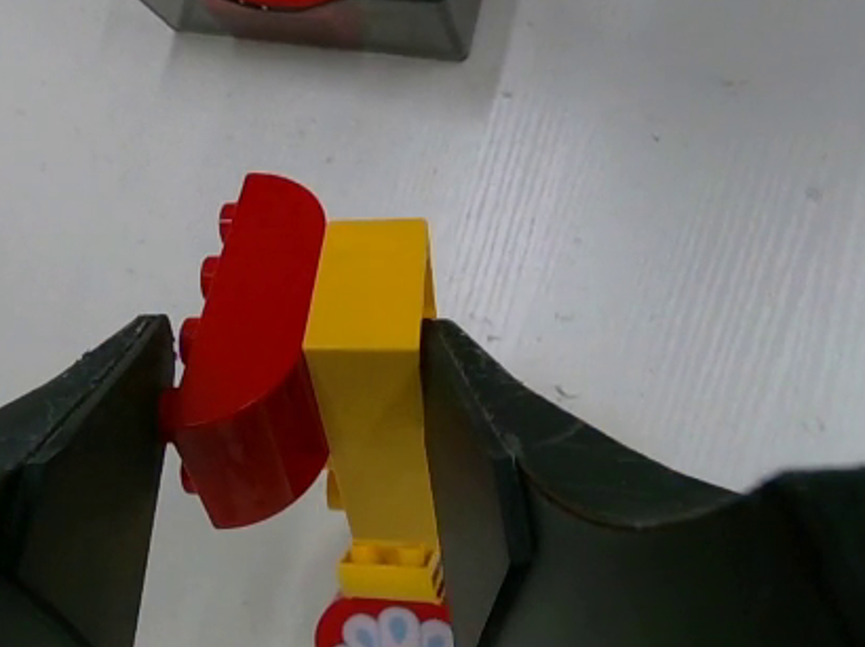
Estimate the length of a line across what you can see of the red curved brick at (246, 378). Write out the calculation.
Physical size: about 6.7 cm
Edges: (245, 178), (248, 525)
Size in the image = sqrt((248 - 245)^2 + (525 - 178)^2) = 347 px
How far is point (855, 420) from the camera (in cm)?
28.7
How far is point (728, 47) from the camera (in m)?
0.328
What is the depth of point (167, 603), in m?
0.349
